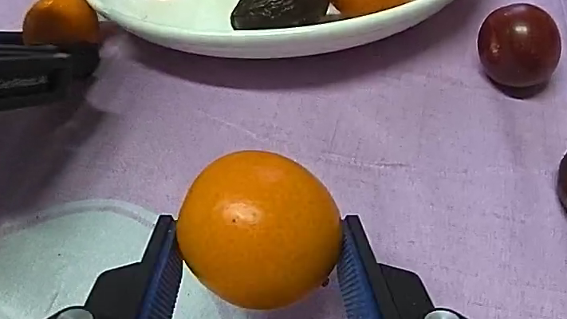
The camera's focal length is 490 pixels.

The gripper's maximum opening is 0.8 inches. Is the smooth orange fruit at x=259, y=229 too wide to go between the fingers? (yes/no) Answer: yes
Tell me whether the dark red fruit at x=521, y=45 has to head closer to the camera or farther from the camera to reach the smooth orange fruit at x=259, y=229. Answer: closer
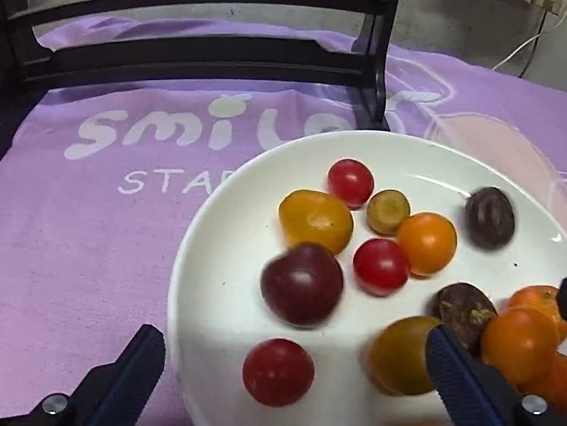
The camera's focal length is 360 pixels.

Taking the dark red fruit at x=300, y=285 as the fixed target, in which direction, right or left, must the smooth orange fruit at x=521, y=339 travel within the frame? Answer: left
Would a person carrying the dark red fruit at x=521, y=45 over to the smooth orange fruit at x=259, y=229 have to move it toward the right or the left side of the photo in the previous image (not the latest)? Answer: left
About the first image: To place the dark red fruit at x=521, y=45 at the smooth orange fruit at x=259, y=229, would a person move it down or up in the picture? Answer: down
